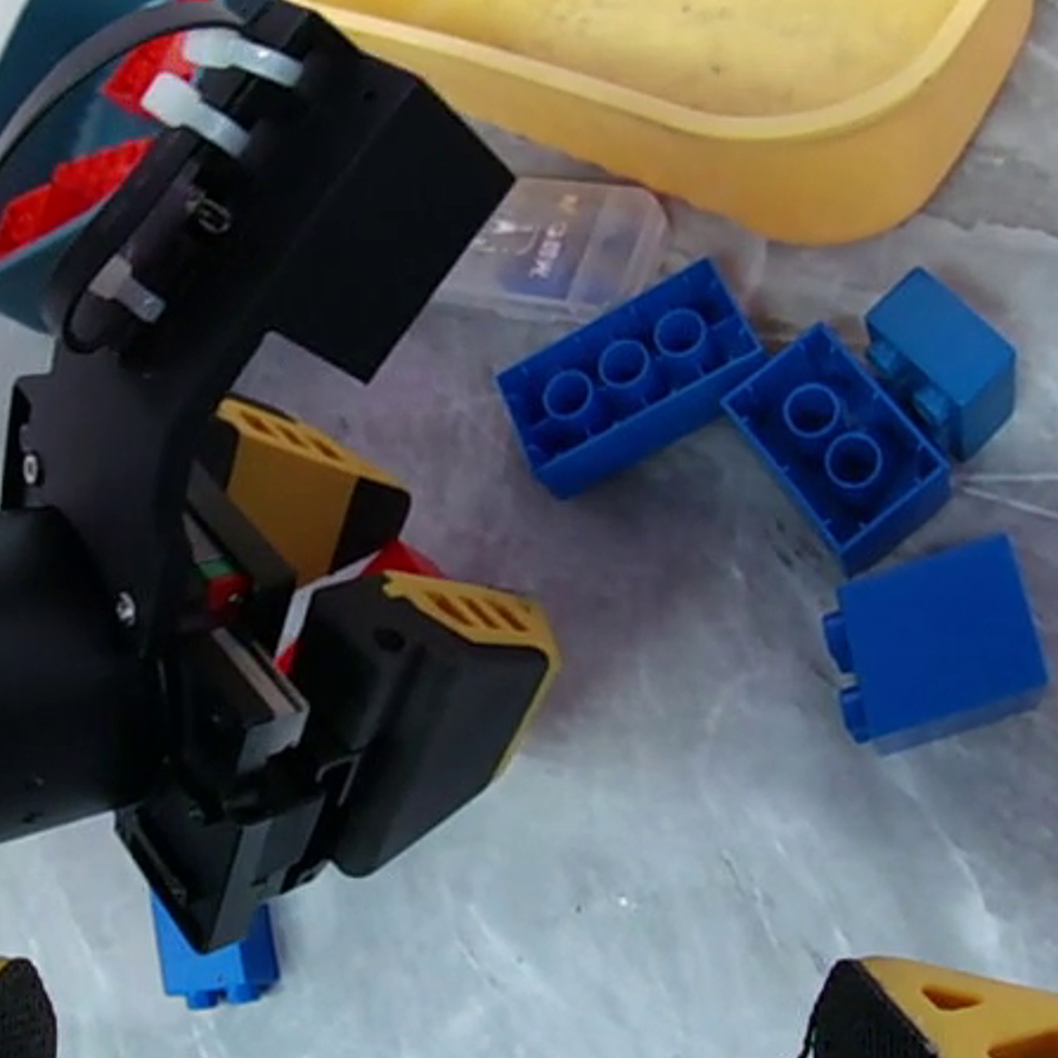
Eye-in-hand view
Query: Would a small pan to the left move the yellow tub at (756, 10) closer to the edge of the picture?
Result: yes
Query: If you walked around to the far side and faced the camera, would the chunkier blue block at (940, 640) be on your left or right relative to the blue brick at (644, 375)?
Result: left
Query: Does a leftward nudge carry the yellow tub at (756, 10) toward the centre or away from the centre of the image?
Result: toward the centre
Query: In the camera's view, should the gripper head left or right to get from the blue brick at (644, 375) to the chunkier blue block at (940, 640)?
Result: right
